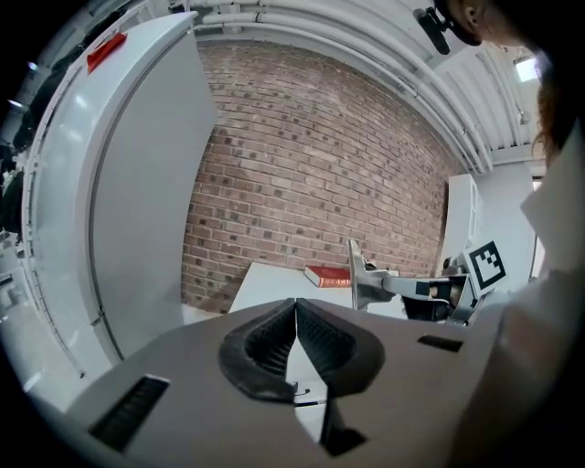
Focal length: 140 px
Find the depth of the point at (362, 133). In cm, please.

77.5

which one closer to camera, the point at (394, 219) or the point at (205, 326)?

point at (205, 326)

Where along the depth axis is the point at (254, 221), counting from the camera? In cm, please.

71.9

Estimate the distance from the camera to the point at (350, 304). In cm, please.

48.8

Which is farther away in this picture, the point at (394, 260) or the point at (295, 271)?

point at (394, 260)

